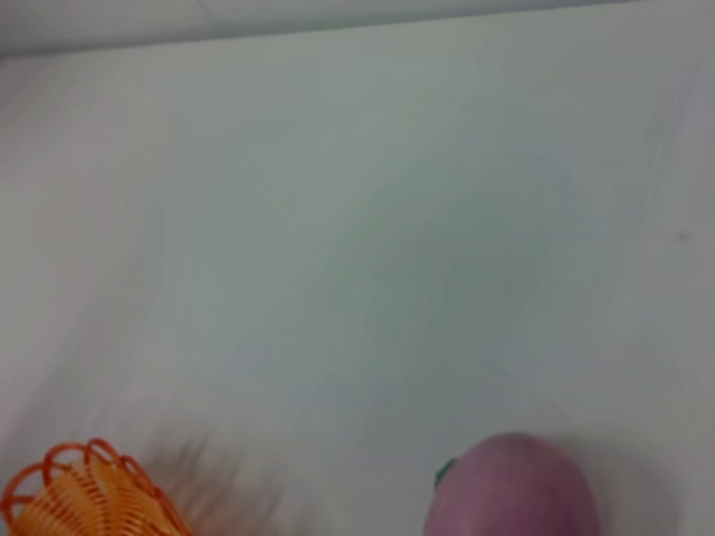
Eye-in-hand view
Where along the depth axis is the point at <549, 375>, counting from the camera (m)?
That's 0.307 metres.

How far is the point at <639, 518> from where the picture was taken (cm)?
About 26.3 centimetres.

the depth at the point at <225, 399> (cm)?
Roughly 38.9 centimetres.

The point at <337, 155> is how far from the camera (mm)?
Around 452 millimetres.

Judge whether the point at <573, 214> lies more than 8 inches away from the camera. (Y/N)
Y.

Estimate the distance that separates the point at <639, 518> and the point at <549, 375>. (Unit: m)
Roughly 0.069 metres.

